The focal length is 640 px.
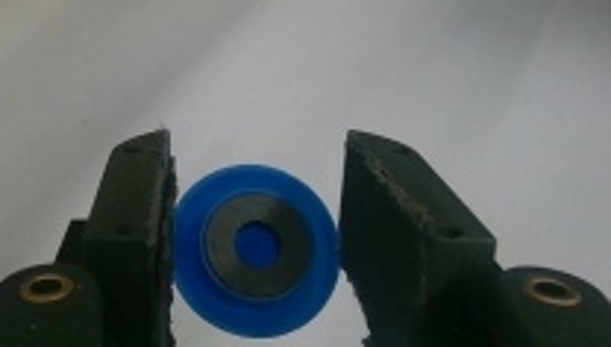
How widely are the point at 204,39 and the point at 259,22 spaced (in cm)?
3.0

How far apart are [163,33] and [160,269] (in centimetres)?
21.1

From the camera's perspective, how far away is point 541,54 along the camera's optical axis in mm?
325

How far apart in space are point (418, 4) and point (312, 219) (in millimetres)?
253

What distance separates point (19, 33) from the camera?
0.825 ft

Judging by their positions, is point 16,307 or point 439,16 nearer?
point 16,307

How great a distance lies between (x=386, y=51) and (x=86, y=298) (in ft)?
0.832

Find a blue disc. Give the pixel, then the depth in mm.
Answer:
(257,251), 92 mm

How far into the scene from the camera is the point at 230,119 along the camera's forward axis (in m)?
0.257

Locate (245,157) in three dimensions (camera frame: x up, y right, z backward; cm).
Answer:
(0.6, -2.4, -24.8)

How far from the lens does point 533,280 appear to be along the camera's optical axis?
0.244 feet

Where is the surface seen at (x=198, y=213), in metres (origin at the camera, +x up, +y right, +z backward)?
(-0.006, -0.016, -0.091)

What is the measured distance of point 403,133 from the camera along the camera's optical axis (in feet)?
0.906

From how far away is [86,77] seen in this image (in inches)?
9.78

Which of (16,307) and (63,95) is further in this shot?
(63,95)

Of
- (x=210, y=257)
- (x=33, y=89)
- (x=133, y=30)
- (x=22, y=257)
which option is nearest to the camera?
(x=210, y=257)

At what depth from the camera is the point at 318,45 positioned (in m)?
0.293

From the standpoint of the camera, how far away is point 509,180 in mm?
276
